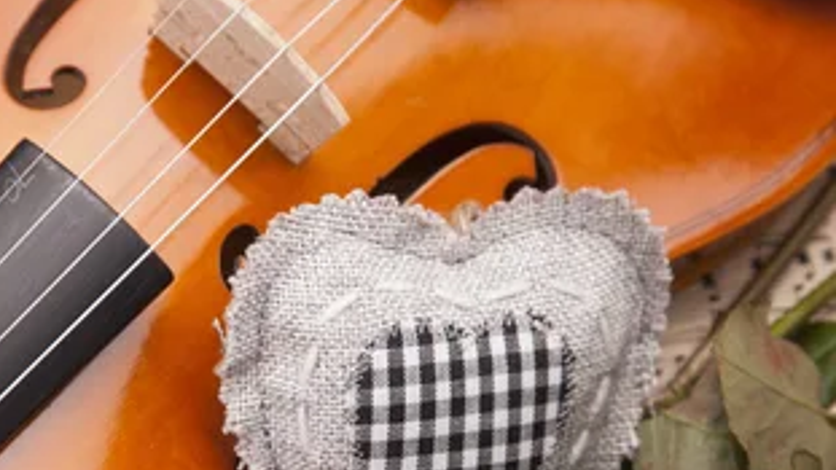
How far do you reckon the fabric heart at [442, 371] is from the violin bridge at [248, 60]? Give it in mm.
~76 millimeters.
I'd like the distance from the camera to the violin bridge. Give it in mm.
~598 millimeters.
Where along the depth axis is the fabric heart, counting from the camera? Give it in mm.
~593 millimeters.
